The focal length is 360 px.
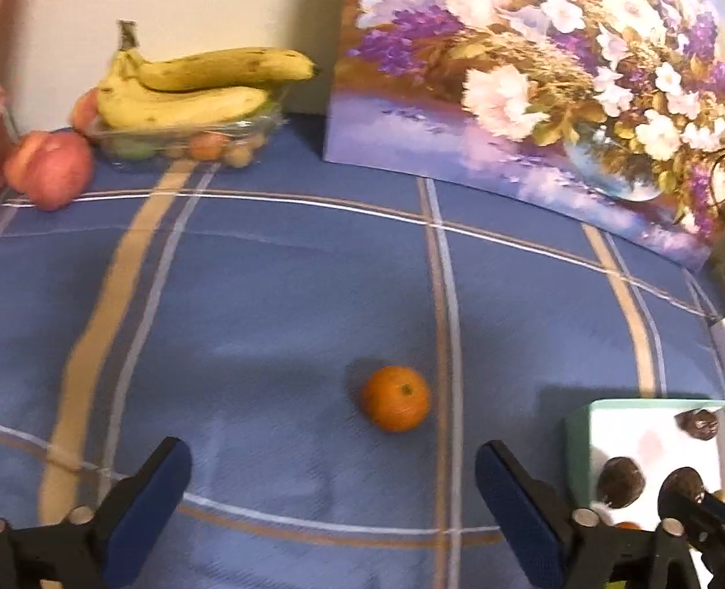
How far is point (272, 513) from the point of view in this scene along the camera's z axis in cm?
14.9

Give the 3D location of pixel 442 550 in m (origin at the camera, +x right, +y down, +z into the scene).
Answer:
(0.047, 0.134, 0.151)

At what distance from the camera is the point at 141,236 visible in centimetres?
23.1

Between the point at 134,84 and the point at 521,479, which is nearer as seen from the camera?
the point at 521,479

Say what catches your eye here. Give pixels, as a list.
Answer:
- flower painting (544, 63)

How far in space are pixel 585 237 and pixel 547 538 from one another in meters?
0.359

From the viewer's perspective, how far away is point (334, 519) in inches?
6.02

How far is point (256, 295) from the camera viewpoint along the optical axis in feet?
0.714

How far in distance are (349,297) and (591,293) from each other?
8.86 inches

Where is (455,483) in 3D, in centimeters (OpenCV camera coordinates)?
(5.4, 10.3, 17.4)

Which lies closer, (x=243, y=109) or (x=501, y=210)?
(x=243, y=109)

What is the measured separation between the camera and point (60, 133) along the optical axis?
220 millimetres

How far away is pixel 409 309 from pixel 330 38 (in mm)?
285

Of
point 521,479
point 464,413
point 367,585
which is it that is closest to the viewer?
point 521,479

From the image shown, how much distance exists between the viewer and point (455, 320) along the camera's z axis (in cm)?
23.3

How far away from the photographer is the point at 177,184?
0.886 ft

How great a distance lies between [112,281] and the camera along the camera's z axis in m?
0.205

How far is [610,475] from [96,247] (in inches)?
15.88
